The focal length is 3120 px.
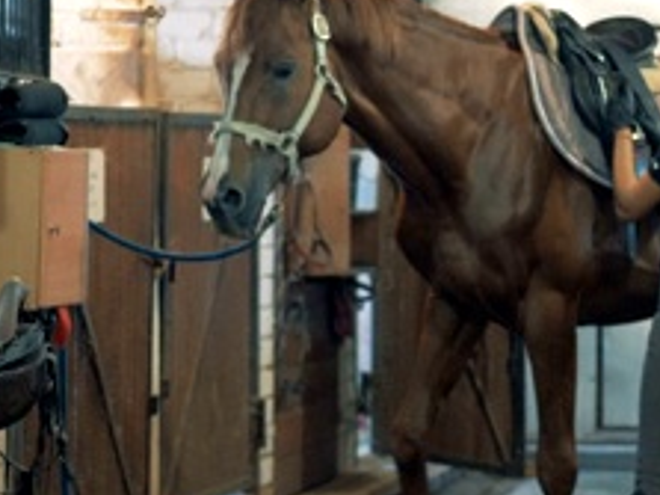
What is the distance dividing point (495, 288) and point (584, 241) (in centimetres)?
29

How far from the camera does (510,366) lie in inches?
441

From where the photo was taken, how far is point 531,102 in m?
8.71

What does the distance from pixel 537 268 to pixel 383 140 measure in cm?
55

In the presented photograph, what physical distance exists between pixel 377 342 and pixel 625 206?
11.2 feet

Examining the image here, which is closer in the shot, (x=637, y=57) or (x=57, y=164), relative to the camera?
(x=57, y=164)

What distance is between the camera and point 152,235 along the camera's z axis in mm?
9730

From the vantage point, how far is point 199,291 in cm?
1020

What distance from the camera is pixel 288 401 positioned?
37.0 ft

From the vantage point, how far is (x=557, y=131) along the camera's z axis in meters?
8.64

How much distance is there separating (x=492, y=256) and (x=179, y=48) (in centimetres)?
286

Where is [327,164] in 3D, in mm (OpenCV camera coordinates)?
(-10, -296, 11192)

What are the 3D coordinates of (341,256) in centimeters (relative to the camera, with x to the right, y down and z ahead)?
(4, 3, 1141)

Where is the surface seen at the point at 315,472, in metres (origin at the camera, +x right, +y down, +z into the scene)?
(-0.06, 0.84, 11.68)

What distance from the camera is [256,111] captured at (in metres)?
8.33

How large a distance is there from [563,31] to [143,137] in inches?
56.2

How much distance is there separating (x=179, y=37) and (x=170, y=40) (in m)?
0.03

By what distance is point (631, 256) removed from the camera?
881cm

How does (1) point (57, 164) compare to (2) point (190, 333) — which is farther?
(2) point (190, 333)

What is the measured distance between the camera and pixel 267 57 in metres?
8.36
